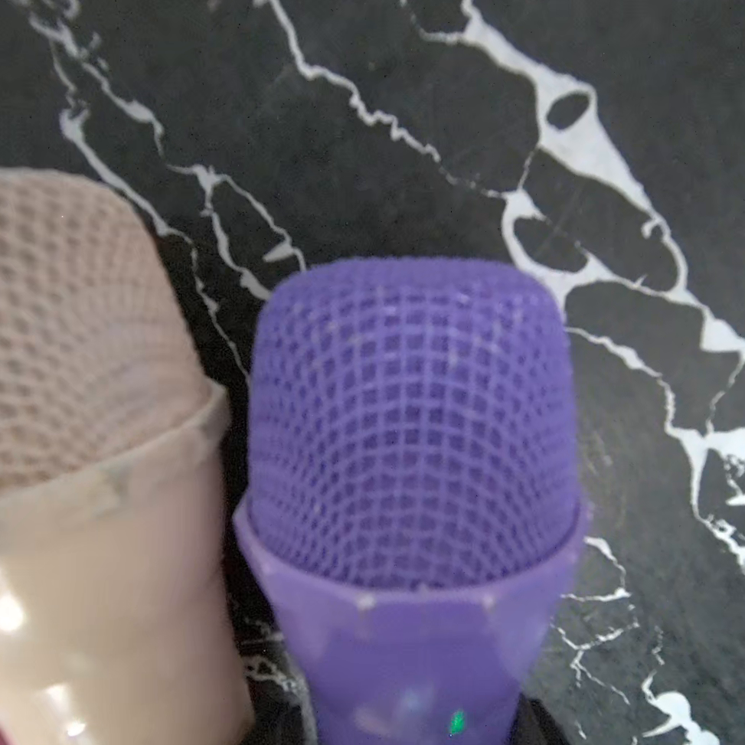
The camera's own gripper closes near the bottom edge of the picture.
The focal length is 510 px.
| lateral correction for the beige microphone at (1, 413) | Left |
